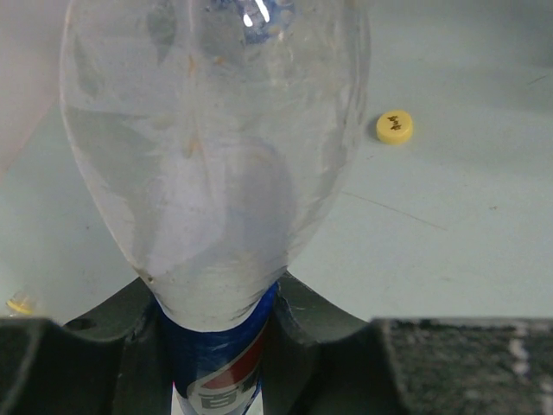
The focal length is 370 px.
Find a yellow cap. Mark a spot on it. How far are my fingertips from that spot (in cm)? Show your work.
Where the fingertips would meet: pixel (220, 252), depth ~ 14.9 cm
Yellow cap: pixel (395, 129), depth ~ 32.6 cm
Forward = object depth - fingertip depth = 32.6 - 14.9 = 17.7 cm
Right of the fingertips ~ 15.1 cm
Down from the fingertips ~ -8.7 cm
Total distance = sqrt(forward**2 + right**2 + down**2) = sqrt(17.7**2 + 15.1**2 + (-8.7)**2) = 24.8 cm
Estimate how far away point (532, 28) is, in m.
0.32
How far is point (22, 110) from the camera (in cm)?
60.9
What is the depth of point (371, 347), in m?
0.03
